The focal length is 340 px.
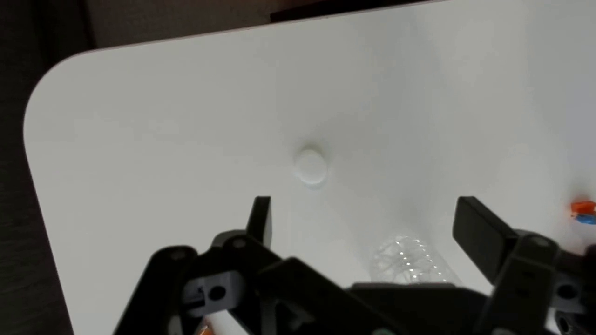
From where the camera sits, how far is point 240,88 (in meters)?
0.29

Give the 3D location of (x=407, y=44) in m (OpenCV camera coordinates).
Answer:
(0.085, -0.100, 0.274)

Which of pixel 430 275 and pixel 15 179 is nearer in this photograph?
pixel 430 275

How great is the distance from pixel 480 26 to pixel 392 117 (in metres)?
0.10

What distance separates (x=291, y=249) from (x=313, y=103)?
12.9 centimetres

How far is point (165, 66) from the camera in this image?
28.8 cm

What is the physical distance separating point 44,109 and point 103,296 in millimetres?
177

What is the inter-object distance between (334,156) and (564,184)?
19.3cm

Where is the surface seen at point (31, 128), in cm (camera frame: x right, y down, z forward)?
(-23.9, -3.6, 30.3)

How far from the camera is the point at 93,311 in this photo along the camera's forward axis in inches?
12.60

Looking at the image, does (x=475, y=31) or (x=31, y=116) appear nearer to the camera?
(x=475, y=31)

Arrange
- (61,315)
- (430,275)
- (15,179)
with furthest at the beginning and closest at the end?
1. (61,315)
2. (15,179)
3. (430,275)

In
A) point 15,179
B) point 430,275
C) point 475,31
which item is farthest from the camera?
point 15,179

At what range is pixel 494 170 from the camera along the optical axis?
286mm

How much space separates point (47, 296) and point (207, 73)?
0.65 metres

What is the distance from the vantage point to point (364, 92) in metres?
0.28

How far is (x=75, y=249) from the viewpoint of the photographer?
0.31 m

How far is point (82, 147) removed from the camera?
0.30m

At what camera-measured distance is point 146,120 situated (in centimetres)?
29.6

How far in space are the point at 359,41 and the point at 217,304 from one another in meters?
0.23

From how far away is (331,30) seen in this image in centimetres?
27.5

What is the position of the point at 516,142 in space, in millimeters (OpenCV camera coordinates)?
(177, -22, 281)
